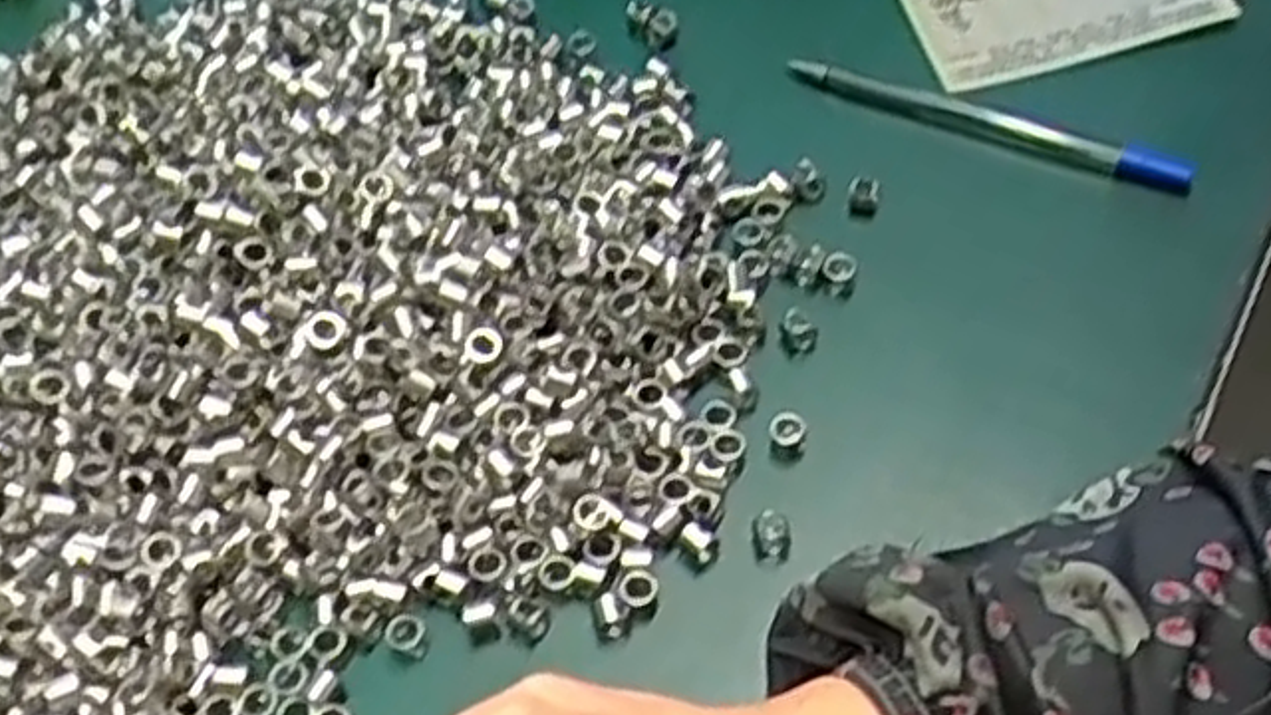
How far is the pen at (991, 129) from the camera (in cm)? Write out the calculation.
Opposite edges: (788, 64), (1192, 183)
True size parallel to the image plane ≈ 14.1 cm
Apparent size = √((1192 − 788)² + (183 − 64)²) = 421 px
Focal length ≈ 1350 px
Distance from the camera = focal length × true size ÷ apparent size = 1350 × 14.1 ÷ 421 = 45.2 cm
